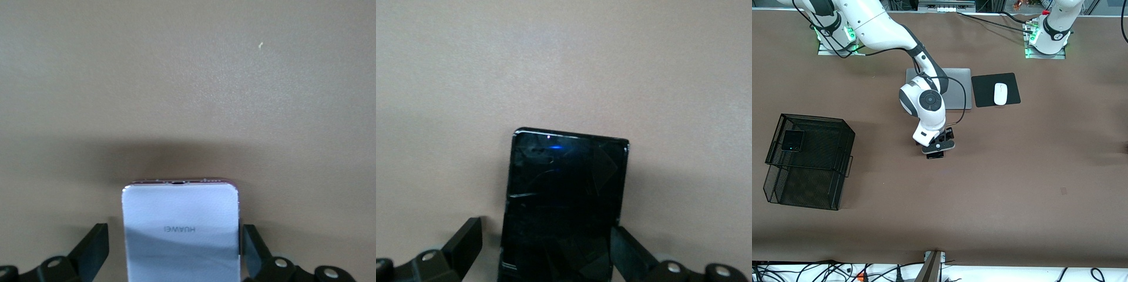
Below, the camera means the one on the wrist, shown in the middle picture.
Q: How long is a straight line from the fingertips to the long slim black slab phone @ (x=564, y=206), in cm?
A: Distance from the claw tips to the long slim black slab phone @ (x=564, y=206) is estimated at 3.7 cm.
